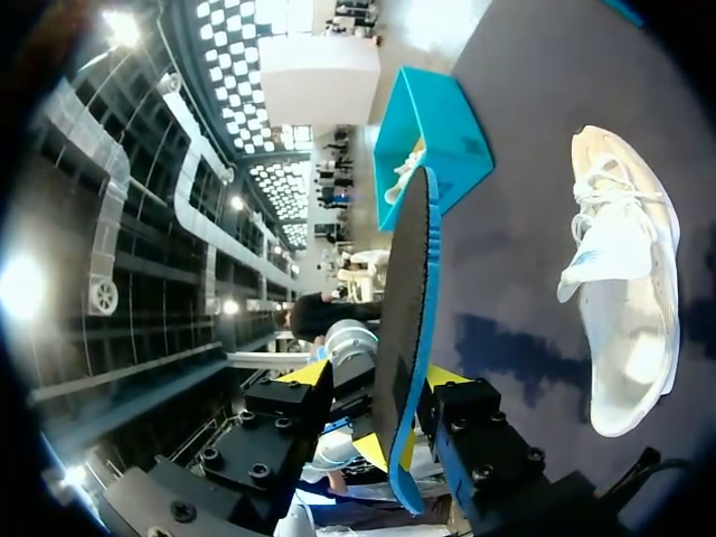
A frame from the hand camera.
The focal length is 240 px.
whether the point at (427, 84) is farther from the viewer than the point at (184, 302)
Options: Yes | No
No
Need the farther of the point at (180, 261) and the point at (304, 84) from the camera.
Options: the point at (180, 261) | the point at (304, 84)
the point at (180, 261)
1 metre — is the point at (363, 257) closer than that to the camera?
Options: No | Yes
No
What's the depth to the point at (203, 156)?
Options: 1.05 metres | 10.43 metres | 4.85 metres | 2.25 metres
4.85 metres
